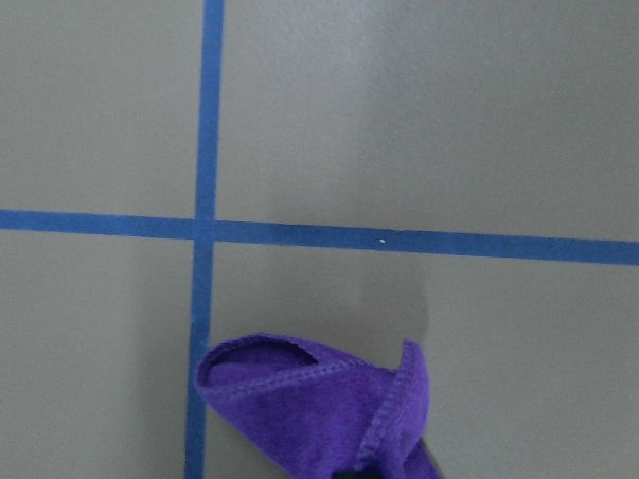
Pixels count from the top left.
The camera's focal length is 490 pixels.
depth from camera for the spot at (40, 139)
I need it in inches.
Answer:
9.5
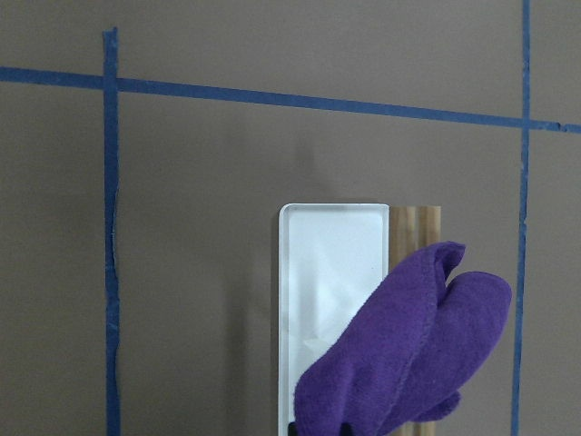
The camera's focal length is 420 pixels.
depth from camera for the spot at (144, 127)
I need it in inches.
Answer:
12.8
